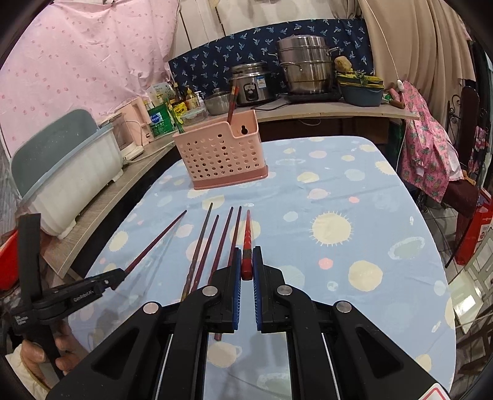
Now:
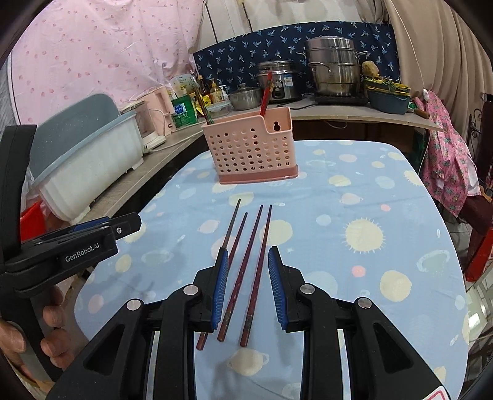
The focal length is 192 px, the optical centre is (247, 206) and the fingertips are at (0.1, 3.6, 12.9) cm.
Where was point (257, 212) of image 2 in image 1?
[228, 214]
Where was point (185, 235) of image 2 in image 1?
[163, 240]
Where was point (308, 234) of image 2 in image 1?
[276, 231]
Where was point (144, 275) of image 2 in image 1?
[128, 281]
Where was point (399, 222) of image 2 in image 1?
[368, 213]
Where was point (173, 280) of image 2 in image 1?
[153, 284]
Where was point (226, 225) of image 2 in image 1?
[199, 228]
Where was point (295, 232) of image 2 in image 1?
[263, 230]
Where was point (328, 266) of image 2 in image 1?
[295, 261]
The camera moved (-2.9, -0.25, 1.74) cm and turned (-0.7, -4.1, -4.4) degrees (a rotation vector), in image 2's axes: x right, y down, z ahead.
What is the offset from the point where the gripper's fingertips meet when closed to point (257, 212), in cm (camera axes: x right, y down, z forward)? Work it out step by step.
In image 1: (228, 214)
Lens distortion: small
With the camera's turn undone = (228, 214) rotated by (0.7, 4.1, 4.4) degrees = (241, 211)
Shift in x = 241 - 257 = -16 px
Pixels from centre = 241 - 247 = -6 px
Depth = (focal length * move right - pixels from centre * move ahead) / shift = (192 * (-2.9) - (-6) * 1.74) / (-16) = (-556.8 - (-10.44)) / (-16) = -546.36 / (-16) = 34.1 cm
Right of the camera = (x - centre x) * depth / focal length = (257 - 247) * 34.1 / 192 = 1.8 cm
Down from the camera = (y - centre y) * depth / focal length = (212 - 206) * 34.1 / 192 = 1.1 cm
Offset = (right, down, depth) - fingertips = (1.8, 1.1, 34.1) - (0.1, 3.6, 12.9) = (1.7, -2.5, 21.2) cm
If I closed now, would that point be between the fingertips? no
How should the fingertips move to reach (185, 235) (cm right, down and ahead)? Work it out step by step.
In image 1: (163, 240)
Lens distortion: small
With the camera's turn undone = (163, 240) rotated by (0.7, 4.1, 4.4) degrees = (177, 231)
Shift in x = 177 - 185 = -8 px, too small to triangulate
Estimated depth ~ 33.9 cm
Right of the camera ~ -11.5 cm
Down from the camera ~ 5.3 cm
Offset = (right, down, depth) - fingertips = (-11.5, 5.3, 33.9) - (0.1, 3.6, 12.9) = (-11.6, 1.7, 21.0) cm
If I closed now, would that point be between the fingertips? no
